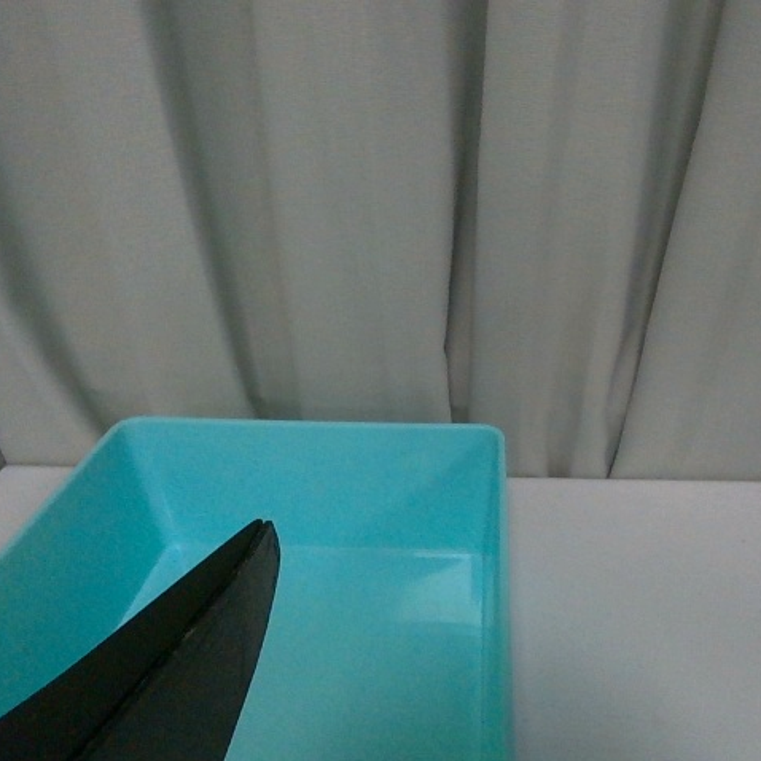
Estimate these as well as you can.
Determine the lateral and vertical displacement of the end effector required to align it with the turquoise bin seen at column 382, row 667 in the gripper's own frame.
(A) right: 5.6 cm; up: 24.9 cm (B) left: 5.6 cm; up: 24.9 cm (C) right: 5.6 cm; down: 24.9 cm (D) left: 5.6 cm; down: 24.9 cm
D
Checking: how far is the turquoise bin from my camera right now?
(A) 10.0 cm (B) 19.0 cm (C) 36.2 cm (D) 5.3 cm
C
